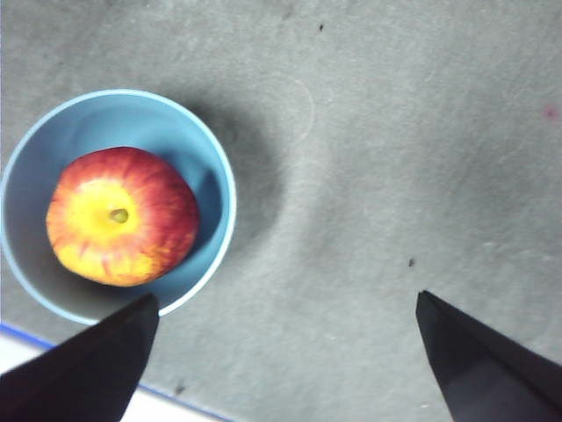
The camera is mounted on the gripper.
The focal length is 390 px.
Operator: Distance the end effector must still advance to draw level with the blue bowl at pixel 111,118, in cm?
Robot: 12.6 cm
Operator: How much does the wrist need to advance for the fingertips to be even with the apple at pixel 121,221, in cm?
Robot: 7.3 cm
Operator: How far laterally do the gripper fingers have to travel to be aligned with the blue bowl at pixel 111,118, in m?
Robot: left by 0.101 m
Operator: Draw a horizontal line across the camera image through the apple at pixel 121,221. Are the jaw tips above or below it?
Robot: below
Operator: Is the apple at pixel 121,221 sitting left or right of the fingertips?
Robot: left
